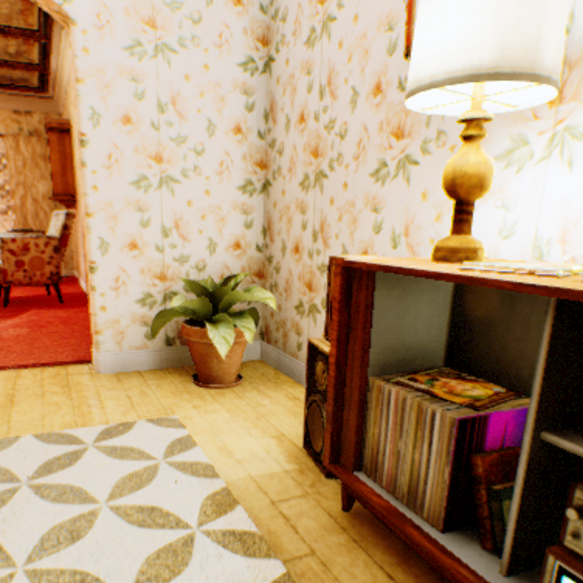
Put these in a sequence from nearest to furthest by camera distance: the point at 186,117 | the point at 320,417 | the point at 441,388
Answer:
the point at 441,388, the point at 320,417, the point at 186,117

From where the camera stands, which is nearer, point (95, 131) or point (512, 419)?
point (512, 419)

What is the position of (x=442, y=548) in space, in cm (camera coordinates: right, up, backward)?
(43, -73, -135)

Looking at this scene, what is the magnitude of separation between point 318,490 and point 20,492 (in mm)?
1230

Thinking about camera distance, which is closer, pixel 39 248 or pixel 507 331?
pixel 507 331

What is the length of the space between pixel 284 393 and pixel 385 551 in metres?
1.70

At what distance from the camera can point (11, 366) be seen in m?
3.57

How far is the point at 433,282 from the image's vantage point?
5.97ft

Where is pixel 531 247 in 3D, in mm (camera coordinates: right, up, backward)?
(850, 140, -1892)

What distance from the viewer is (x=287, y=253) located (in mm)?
3642

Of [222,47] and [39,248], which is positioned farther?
[39,248]

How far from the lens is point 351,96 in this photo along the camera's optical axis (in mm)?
2909

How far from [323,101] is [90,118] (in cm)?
151

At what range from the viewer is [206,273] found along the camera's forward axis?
3.84 meters

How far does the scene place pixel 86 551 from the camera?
1.50m

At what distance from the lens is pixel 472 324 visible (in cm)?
179

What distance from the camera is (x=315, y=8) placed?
3238 millimetres

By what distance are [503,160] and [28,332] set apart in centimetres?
448

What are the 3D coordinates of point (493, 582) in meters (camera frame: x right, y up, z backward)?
(0.52, -0.75, -1.22)

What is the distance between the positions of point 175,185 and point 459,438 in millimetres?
2866

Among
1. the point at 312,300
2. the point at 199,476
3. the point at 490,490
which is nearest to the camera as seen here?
the point at 490,490

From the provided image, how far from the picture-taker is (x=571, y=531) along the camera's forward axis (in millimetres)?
1063

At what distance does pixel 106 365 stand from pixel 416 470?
8.86 feet
